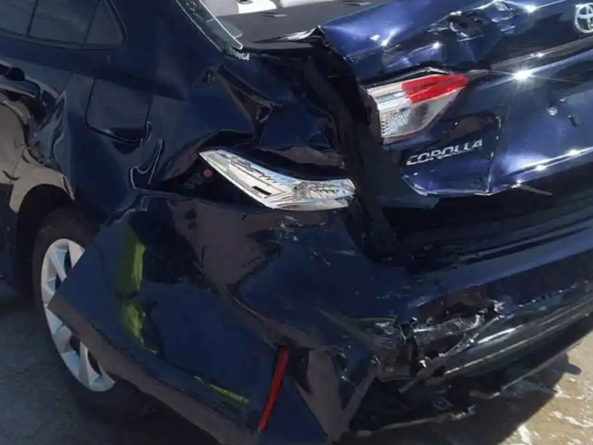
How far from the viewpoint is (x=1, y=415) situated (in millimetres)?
3198

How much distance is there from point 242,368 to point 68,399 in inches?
45.0

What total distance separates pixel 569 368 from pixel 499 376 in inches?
39.4

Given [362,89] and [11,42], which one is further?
[11,42]

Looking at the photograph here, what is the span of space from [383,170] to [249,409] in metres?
0.69

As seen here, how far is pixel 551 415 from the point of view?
3.36 m

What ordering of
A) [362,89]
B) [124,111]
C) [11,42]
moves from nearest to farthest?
[362,89], [124,111], [11,42]

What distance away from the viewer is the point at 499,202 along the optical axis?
271 centimetres

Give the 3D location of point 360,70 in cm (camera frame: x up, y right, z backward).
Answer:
(37, 15, -226)

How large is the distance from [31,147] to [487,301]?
1538 millimetres

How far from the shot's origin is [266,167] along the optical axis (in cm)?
239

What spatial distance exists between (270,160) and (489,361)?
0.81 metres

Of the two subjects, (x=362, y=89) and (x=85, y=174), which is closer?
(x=362, y=89)

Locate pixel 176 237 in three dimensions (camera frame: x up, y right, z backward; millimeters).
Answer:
(-41, -325, -2516)

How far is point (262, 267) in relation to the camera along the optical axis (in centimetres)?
238

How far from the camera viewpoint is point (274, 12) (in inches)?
125

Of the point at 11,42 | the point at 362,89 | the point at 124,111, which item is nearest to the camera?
the point at 362,89

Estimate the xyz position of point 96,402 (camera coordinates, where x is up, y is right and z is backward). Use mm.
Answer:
(-590, -660, -3087)

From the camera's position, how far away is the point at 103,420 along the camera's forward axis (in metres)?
3.13

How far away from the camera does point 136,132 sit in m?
2.66

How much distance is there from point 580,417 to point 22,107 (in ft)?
7.14

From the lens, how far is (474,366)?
2.56 m

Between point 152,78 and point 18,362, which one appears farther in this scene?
point 18,362
